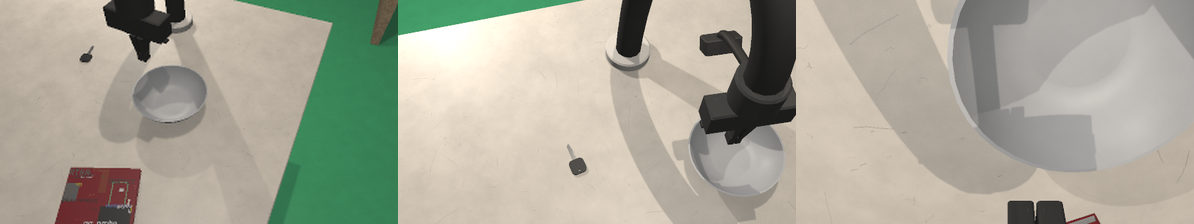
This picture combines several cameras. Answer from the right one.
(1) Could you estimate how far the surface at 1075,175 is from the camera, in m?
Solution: It's 0.301 m away.
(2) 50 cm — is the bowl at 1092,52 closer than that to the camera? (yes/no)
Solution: Yes
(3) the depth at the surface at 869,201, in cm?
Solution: I'd estimate 32.3 cm.
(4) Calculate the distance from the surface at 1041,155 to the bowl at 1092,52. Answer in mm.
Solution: ~80 mm
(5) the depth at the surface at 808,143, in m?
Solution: The camera is 0.287 m from the surface at 808,143.
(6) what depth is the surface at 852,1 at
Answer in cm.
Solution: About 22.3 cm from the camera.
